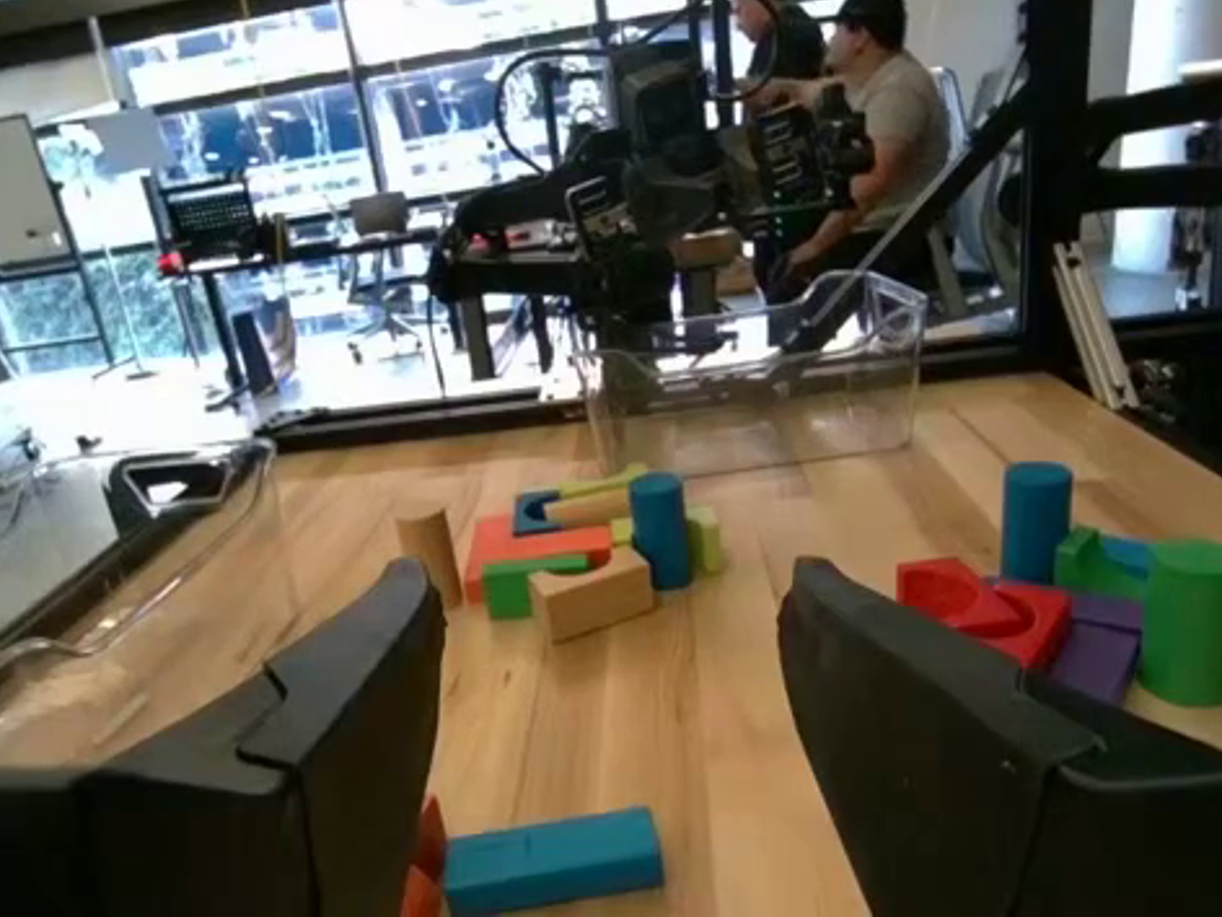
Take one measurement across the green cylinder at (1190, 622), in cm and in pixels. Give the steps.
Real size ≈ 5.9 cm
Edges: (1179, 702), (1201, 543)
Apparent size = √((1201 - 1179)² + (702 - 543)²) = 161 px
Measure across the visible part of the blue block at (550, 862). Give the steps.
Real size ≈ 7.1 cm
Edges: (446, 880), (658, 845)
Apparent size = √((658 - 446)² + (880 - 845)²) = 215 px
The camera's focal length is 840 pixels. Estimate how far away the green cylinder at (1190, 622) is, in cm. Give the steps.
Depth = focal length · real size / apparent size = 840 · 5.9 / 161 = 30.8 cm
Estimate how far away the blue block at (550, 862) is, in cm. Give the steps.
Depth = focal length · real size / apparent size = 840 · 7.1 / 215 = 27.7 cm
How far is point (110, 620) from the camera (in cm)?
53.1
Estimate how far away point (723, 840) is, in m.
0.279
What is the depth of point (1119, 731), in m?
0.063
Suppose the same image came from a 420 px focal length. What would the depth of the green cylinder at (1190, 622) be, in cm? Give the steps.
Depth = focal length · real size / apparent size = 420 · 5.9 / 161 = 15.4 cm
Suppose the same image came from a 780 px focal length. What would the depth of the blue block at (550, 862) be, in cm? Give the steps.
Depth = focal length · real size / apparent size = 780 · 7.1 / 215 = 25.8 cm
